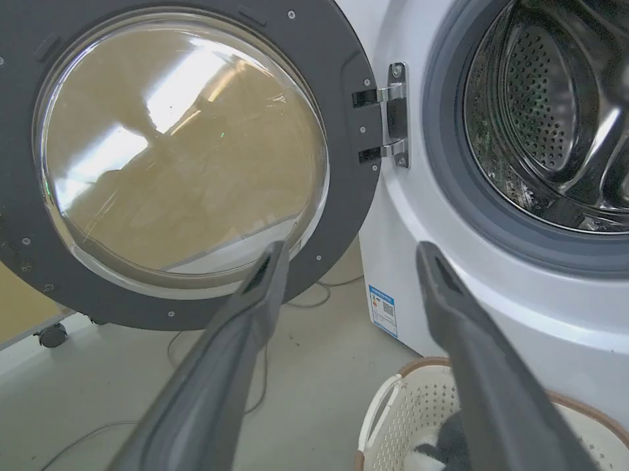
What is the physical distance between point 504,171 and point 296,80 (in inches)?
20.05

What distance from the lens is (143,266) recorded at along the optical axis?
35.7 centimetres

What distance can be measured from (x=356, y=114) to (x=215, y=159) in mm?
178

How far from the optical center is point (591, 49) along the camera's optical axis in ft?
1.61

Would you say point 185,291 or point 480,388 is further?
point 185,291

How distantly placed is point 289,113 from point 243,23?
9.7 centimetres

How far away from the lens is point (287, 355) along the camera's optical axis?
715mm

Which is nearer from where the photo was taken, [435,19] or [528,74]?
[435,19]

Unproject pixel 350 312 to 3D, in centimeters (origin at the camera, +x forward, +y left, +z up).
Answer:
(79.3, -9.2, -19.3)

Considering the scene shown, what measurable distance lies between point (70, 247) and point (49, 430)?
58.5 cm

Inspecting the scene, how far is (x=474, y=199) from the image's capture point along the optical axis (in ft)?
1.32

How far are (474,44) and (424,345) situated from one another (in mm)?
488

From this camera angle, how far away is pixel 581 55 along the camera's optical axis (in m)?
0.50

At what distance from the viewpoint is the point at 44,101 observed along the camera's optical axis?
0.30 meters

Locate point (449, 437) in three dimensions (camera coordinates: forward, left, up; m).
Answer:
(0.417, -0.186, -0.280)

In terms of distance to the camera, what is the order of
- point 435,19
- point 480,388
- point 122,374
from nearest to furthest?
point 480,388, point 435,19, point 122,374

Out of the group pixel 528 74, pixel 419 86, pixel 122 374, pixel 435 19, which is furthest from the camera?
pixel 122 374

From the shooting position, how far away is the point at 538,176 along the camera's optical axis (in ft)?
2.07

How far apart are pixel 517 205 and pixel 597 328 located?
7.32 inches

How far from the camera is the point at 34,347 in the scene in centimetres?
88.2

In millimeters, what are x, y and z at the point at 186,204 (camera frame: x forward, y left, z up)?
(351, 134, 33)

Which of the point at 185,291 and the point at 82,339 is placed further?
the point at 82,339

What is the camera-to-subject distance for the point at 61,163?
0.32 meters
